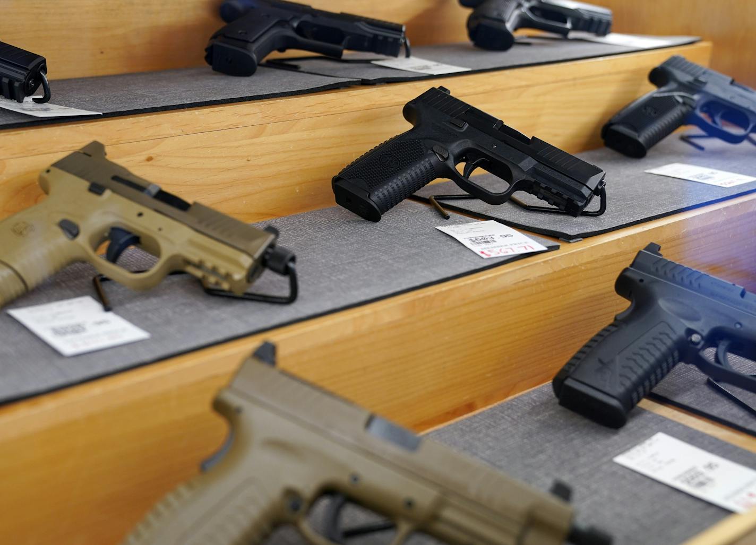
- How far from the camera would you say the textured grip panel seen at (x=617, y=370) is?
- Roughly 77.8 cm.
- How far from the camera would you say the white price tag seen at (x=77, y=326) is?
- Roughly 71.8 cm.
- How far from the camera would you say the pistol grip seen at (x=208, y=516) is?
- Roughly 62.2 cm.
- How far from the camera would you say the black handgun seen at (x=468, y=146) is?
- Roughly 91.3 cm.
- Which of the white price tag seen at (x=77, y=326) and the black handgun seen at (x=468, y=146) is the physically bigger object?
- The black handgun.
- the textured grip panel seen at (x=617, y=370), width
- Roughly 4.4 cm.
- Please estimate how far the white price tag seen at (x=77, y=326) lies from the textured grip panel seen at (x=617, y=370).
- Roughly 30.3 cm.
